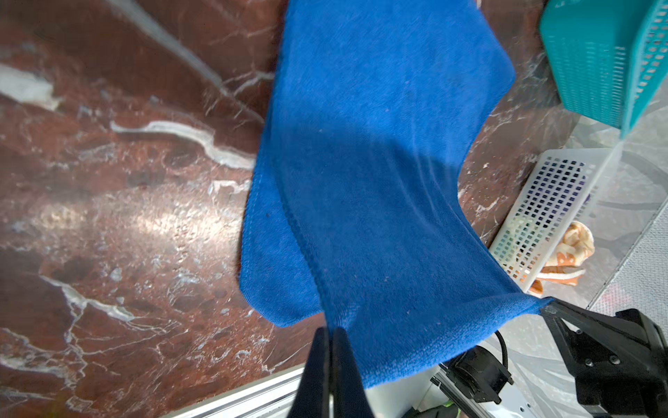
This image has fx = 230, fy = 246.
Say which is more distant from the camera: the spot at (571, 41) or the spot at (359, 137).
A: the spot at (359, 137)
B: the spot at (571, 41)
B

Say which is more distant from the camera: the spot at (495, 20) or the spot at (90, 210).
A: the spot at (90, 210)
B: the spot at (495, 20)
B

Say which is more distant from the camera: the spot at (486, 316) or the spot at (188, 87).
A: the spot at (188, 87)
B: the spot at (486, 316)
B

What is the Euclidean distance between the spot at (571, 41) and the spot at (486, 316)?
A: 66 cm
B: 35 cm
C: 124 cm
B

